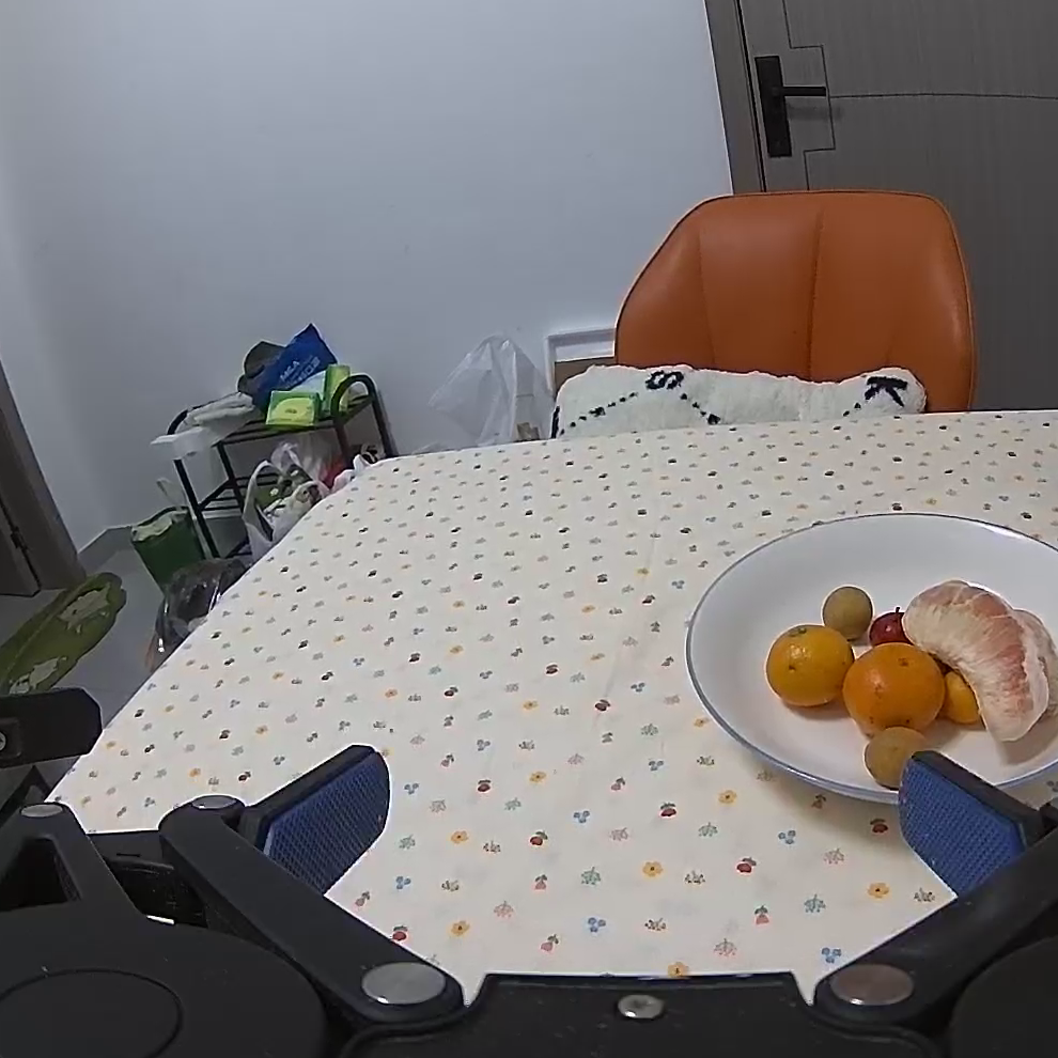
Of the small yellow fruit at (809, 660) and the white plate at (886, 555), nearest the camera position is the small yellow fruit.
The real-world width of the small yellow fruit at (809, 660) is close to 3.6 cm.
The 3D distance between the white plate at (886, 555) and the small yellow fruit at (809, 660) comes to 11.1 cm.
